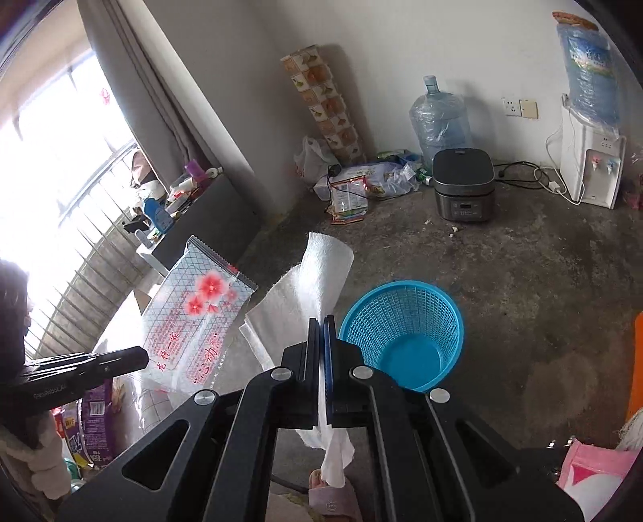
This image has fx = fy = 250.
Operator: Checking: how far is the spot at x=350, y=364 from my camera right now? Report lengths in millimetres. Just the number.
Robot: 88
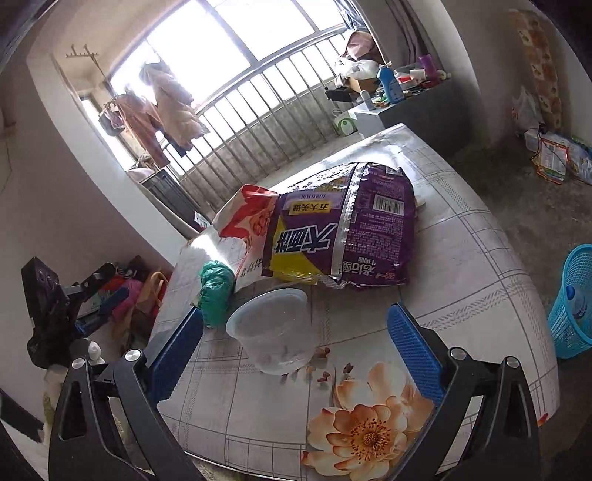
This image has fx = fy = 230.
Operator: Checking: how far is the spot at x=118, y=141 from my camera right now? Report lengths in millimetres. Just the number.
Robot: 1933
